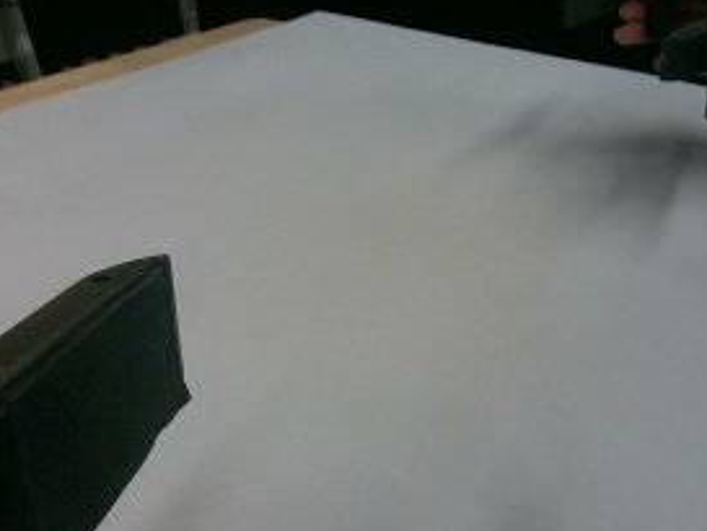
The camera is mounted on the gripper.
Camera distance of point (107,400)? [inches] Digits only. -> 3.1
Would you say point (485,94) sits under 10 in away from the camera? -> no
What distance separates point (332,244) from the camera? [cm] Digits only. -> 30.3
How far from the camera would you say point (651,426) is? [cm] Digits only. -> 20.8
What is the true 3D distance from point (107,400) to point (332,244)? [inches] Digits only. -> 9.0
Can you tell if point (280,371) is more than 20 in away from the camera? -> no
